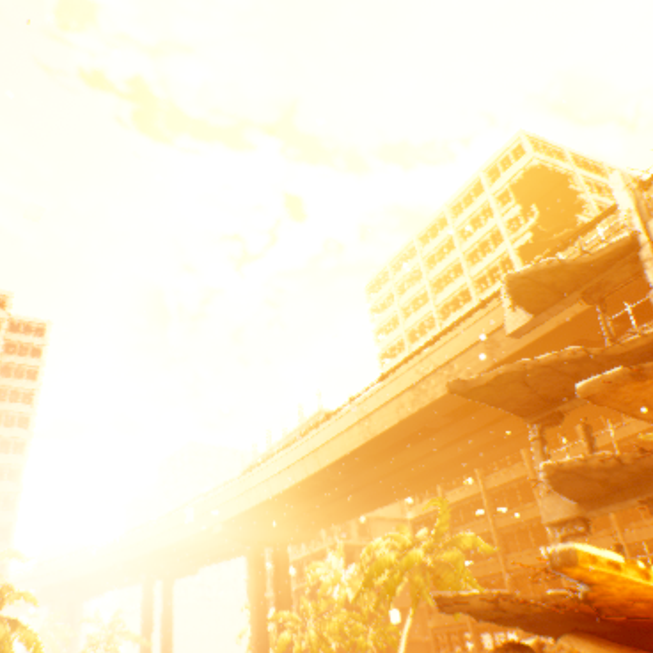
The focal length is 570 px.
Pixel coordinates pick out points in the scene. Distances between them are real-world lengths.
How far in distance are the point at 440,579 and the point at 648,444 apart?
52.1 ft

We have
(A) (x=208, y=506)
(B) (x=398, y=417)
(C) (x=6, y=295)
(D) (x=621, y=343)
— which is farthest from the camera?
(C) (x=6, y=295)

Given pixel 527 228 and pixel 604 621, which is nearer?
pixel 604 621

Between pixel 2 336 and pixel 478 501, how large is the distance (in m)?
51.0

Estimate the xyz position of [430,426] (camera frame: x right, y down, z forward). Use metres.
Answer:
(6.40, 6.41, 38.40)

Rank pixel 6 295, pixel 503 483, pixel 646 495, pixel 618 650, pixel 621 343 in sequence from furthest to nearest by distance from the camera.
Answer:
1. pixel 6 295
2. pixel 503 483
3. pixel 621 343
4. pixel 646 495
5. pixel 618 650

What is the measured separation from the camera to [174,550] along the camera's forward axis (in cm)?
6758

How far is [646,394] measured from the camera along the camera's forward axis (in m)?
11.4

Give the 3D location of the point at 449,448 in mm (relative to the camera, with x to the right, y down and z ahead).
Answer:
(8246, 8394, 41696)

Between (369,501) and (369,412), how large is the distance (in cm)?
1792

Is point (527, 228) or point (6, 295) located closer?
point (527, 228)

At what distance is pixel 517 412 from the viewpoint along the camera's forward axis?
18.2 meters

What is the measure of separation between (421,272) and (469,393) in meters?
45.2

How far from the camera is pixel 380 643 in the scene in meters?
44.6

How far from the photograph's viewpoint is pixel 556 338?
28887 mm

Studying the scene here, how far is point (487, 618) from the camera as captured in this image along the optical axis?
45.8 ft

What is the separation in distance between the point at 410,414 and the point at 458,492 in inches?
766

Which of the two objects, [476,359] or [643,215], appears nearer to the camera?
[643,215]

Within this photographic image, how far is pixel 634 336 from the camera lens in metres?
15.4

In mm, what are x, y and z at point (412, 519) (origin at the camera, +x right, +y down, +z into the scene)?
(7678, 18122, 56317)

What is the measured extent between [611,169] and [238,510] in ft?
157

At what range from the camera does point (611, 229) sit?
25991 mm

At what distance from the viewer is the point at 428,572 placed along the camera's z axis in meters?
34.0
